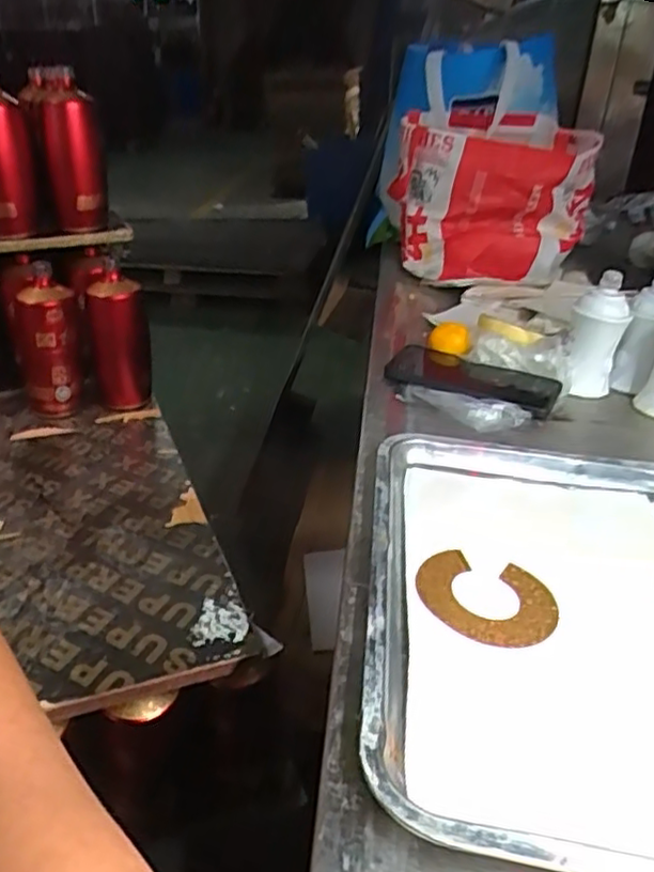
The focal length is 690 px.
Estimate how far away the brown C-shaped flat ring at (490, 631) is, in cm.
42.9
